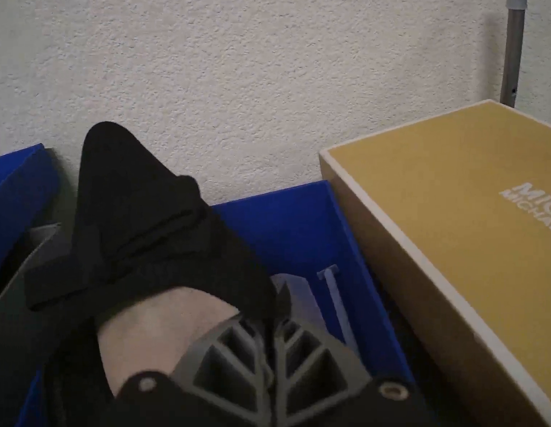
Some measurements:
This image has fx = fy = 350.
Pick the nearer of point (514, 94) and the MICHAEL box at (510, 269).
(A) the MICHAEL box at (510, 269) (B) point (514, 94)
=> A
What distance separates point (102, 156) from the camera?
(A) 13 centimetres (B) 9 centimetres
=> A
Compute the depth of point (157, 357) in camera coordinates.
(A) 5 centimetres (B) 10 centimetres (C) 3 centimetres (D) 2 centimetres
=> B
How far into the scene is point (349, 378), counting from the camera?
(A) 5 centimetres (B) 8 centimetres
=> B
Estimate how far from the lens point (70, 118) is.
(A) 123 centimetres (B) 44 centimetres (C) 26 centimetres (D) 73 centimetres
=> C
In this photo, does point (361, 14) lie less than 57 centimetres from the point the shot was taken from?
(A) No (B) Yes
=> B
